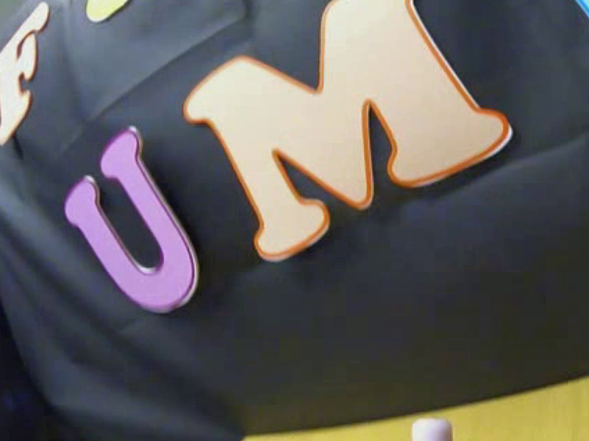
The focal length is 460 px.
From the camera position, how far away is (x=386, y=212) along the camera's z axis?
1.789 ft

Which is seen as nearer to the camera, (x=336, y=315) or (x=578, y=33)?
(x=578, y=33)

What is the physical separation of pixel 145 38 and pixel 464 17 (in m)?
0.461

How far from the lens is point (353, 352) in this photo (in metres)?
0.607

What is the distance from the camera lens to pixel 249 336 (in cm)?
67.7

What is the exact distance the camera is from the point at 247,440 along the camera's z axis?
2.554ft

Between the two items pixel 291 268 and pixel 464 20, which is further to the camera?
pixel 291 268

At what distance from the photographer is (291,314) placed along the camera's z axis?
2.099 ft

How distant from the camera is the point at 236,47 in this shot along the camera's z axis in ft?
1.989

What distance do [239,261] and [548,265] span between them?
1.392 feet

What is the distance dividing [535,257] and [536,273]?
24mm

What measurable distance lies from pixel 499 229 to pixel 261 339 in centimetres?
40.0

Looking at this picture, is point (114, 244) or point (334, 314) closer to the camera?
point (334, 314)

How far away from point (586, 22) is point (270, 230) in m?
0.504

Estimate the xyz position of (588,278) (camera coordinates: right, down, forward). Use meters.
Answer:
(0.332, 0.067, 0.425)

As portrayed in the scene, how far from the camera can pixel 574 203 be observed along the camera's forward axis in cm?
42.3

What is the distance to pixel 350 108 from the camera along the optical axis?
546 mm

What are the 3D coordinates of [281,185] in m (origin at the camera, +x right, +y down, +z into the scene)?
(-0.019, -0.054, 0.605)

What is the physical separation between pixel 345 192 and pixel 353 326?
210 mm

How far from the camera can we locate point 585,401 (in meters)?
0.388

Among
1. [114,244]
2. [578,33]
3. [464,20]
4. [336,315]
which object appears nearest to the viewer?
[578,33]

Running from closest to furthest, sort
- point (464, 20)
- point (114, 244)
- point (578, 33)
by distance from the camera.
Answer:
point (578, 33), point (464, 20), point (114, 244)

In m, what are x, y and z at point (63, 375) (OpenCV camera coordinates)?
(-0.477, 0.297, 0.741)
